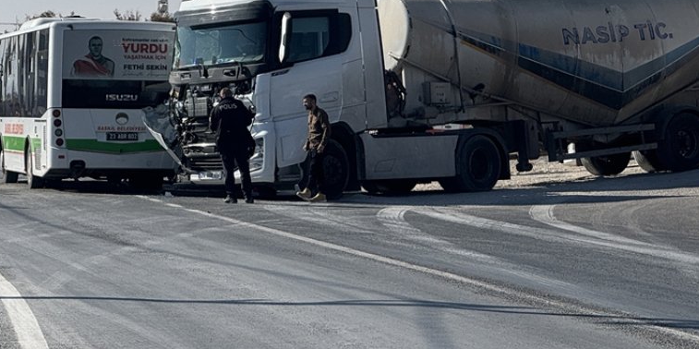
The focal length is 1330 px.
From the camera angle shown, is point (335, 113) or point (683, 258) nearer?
point (683, 258)

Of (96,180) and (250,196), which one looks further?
(96,180)

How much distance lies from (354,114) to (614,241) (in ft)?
24.8

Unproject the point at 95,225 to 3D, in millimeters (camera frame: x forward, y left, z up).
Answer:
(17073, 3247, -655)

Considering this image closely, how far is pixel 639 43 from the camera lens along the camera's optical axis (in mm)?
25848

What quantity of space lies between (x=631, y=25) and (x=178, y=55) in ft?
30.2

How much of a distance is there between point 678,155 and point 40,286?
1838 cm

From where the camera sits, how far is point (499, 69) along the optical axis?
931 inches

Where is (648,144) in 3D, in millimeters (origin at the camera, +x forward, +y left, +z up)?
(26839, -6032, 605)

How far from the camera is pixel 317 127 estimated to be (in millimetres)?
20183

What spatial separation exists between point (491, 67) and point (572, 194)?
2.80m

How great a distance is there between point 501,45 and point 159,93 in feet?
20.4

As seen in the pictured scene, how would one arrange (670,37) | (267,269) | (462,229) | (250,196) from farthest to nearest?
1. (670,37)
2. (250,196)
3. (462,229)
4. (267,269)

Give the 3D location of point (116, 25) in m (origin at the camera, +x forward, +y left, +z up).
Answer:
(24.02, 4.20, 2.69)

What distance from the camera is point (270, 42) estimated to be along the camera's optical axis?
20420mm

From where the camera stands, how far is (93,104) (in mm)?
23807

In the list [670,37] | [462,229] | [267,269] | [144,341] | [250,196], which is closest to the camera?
[144,341]

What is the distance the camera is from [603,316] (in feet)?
31.2

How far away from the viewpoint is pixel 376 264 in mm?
12503

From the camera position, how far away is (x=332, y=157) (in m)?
21.3

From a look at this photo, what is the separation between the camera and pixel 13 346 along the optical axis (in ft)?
27.6

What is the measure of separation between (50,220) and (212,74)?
13.7 ft

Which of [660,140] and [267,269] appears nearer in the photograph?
[267,269]
